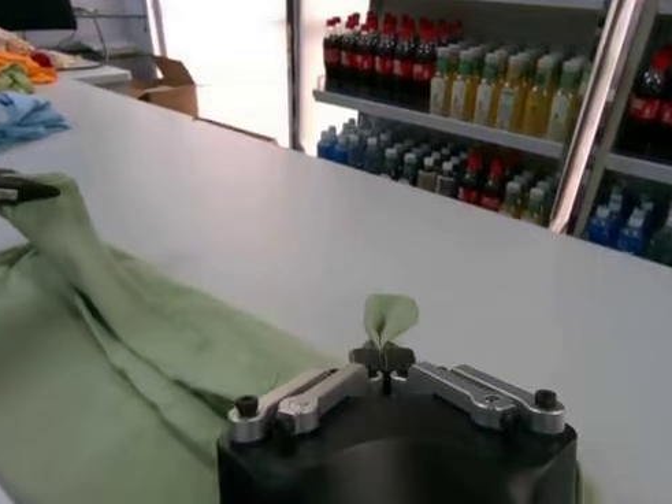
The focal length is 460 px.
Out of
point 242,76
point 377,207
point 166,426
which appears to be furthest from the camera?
point 242,76

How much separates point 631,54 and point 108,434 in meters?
1.250

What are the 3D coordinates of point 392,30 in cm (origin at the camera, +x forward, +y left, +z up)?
(143.8, -18.1, 70.3)

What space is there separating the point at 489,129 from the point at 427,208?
77.3 centimetres

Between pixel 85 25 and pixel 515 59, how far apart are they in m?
2.815

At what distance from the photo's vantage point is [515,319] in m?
0.418

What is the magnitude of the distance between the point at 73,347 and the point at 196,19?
113.68 inches

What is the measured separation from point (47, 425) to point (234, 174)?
46.9cm

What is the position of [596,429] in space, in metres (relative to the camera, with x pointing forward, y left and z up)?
(0.311, -0.188, -0.128)

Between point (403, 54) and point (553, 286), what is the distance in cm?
111.2

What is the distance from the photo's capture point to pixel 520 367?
36.4cm

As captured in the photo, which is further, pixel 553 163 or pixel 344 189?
pixel 553 163

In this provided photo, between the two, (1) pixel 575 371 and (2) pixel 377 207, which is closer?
(1) pixel 575 371

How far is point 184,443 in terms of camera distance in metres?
0.306

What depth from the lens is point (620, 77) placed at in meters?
1.006

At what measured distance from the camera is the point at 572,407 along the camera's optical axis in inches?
12.91

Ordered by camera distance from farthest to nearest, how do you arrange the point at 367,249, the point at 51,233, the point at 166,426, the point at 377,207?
the point at 377,207
the point at 367,249
the point at 51,233
the point at 166,426

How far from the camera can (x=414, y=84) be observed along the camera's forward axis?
139.2cm

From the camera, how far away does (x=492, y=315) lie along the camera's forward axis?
42.4 cm

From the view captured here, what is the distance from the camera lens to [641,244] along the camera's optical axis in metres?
1.134

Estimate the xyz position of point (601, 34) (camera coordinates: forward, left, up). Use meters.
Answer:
(0.967, -0.592, 0.484)

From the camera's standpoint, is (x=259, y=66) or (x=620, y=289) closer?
(x=620, y=289)

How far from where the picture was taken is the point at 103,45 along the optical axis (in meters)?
3.012
